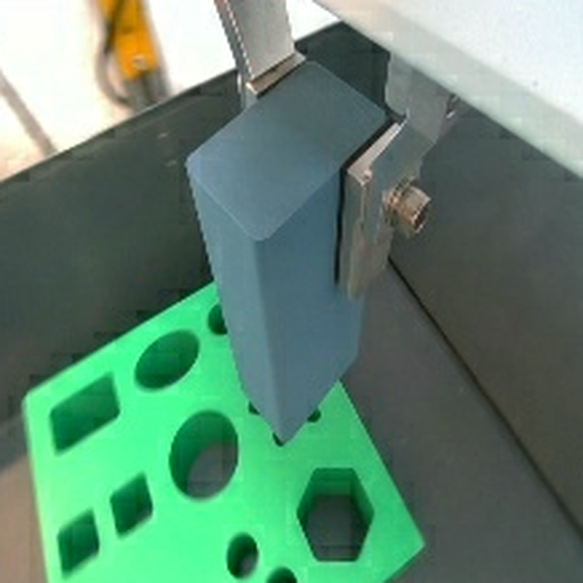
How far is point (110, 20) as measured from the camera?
0.34 meters

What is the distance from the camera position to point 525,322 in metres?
0.34

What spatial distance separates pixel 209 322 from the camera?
368 millimetres

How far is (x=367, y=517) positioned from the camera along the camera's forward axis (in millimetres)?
304

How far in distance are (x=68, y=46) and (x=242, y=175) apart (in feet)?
1.21

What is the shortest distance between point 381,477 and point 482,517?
0.10 m

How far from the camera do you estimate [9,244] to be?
0.33 m

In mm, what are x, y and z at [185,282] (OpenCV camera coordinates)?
(-105, -7, 419)

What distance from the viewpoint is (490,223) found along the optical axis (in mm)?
368

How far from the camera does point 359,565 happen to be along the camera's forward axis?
26.8 centimetres

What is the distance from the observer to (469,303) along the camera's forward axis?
37.9cm

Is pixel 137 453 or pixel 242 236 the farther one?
pixel 137 453

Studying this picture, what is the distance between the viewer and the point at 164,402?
33.1 cm

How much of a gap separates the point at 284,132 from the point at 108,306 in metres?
0.32

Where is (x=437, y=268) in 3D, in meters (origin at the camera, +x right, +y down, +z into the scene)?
(0.142, -0.016, 0.403)

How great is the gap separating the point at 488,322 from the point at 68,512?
1.168ft

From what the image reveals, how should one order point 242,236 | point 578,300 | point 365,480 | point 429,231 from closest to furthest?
point 242,236, point 365,480, point 578,300, point 429,231

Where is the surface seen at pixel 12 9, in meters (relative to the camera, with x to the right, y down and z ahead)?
(-0.237, -0.180, 0.362)

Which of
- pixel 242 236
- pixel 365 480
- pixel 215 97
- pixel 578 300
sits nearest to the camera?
pixel 242 236

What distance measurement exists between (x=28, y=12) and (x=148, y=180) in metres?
0.15

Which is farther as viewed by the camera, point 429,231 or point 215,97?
point 429,231

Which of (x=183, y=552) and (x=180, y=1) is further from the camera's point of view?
(x=180, y=1)

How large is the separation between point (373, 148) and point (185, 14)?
39.4cm
